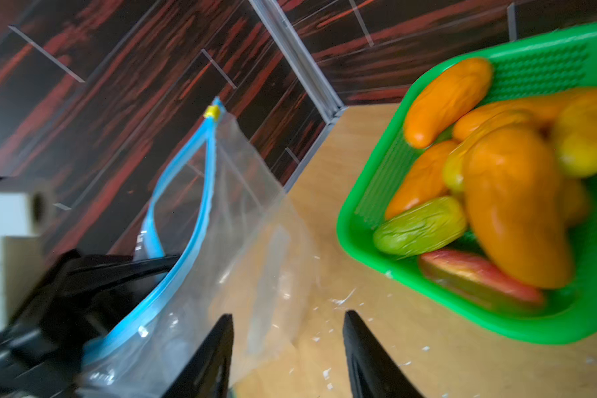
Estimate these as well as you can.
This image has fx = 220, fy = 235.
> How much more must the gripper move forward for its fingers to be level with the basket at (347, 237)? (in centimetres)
around 22.0cm
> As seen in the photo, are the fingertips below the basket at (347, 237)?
yes
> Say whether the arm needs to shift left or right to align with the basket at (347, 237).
right
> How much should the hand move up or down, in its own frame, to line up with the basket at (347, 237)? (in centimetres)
down 11.8cm
